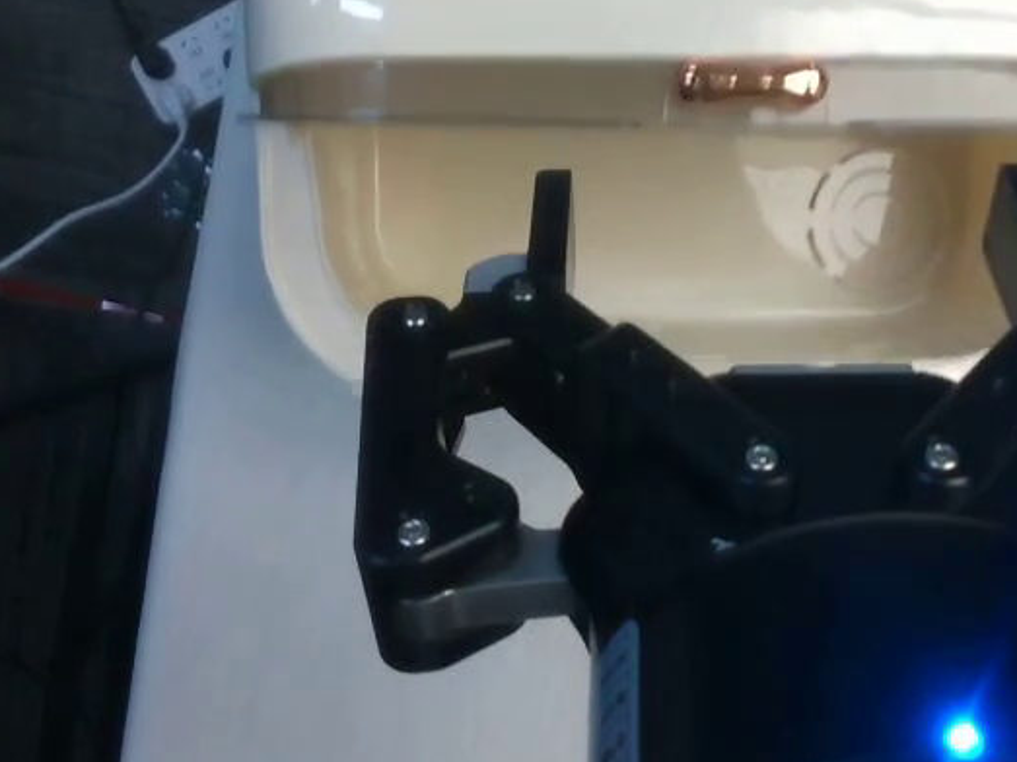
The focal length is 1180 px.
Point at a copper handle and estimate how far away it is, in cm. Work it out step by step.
Position in the image: (798, 84)
Opposite edges: (677, 84), (827, 84)
Size in pixels = 827 - 677 = 150 px
Physical size ≈ 4.3 cm
Depth = focal length × physical size / size in pixels = 1180 × 4.3 / 150 = 33.8 cm
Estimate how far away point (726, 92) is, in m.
0.34
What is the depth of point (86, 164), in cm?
139.5
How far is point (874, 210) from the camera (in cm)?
61.5
